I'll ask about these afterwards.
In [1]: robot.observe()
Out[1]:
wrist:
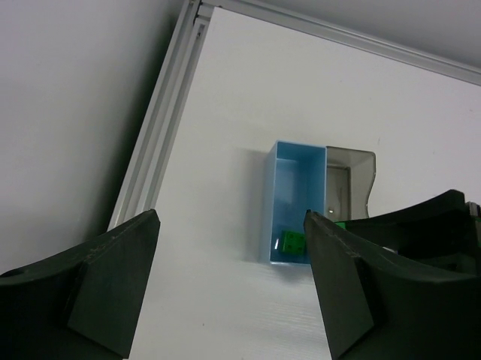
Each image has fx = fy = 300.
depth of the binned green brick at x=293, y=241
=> 42.6cm.
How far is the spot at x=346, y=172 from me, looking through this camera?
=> 48.9cm.
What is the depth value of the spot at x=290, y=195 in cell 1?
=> 46.2cm.
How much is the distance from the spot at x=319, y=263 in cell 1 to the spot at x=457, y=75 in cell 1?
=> 64.8cm.
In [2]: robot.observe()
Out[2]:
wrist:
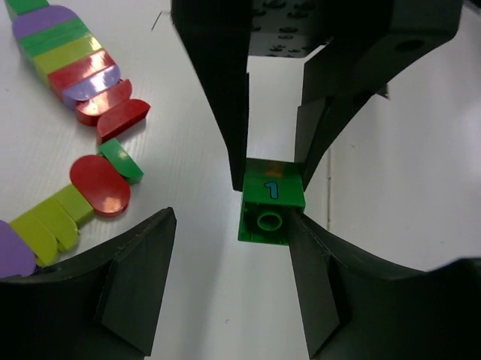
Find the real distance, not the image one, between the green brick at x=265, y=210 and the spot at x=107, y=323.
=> 9.1cm.
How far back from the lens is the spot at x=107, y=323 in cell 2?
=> 7.8cm.
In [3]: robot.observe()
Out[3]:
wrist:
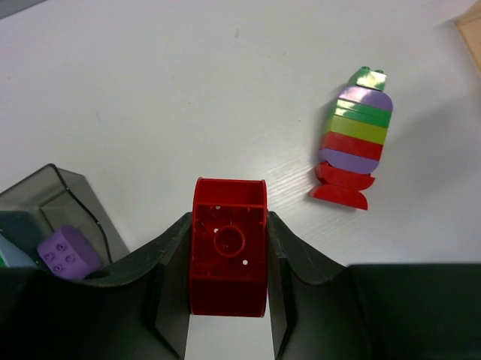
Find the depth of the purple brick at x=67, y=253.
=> 31.2cm.
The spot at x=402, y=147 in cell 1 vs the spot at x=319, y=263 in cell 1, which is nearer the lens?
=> The spot at x=319, y=263 in cell 1.
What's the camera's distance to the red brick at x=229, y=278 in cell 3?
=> 12.0cm.
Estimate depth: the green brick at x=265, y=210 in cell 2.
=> 15.2cm.
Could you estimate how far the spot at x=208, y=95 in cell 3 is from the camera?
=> 37.4cm.
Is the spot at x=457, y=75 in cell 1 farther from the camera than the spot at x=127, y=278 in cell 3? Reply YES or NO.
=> YES.
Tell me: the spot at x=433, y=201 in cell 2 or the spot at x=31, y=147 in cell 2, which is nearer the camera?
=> The spot at x=31, y=147 in cell 2.
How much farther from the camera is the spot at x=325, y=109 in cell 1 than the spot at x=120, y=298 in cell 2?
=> 42.7cm.
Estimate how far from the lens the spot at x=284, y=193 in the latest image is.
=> 36.2cm.
